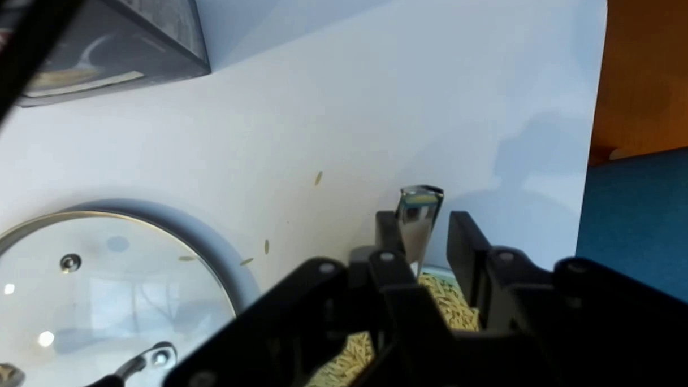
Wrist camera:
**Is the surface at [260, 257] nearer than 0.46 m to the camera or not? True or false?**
True

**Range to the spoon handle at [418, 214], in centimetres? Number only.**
15.1

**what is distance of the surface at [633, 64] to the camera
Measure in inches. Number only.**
34.7

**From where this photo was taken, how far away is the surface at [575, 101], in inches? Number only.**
10.0

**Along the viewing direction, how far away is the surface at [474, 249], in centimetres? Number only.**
13.5

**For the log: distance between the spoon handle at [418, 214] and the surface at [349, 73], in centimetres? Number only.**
12.6

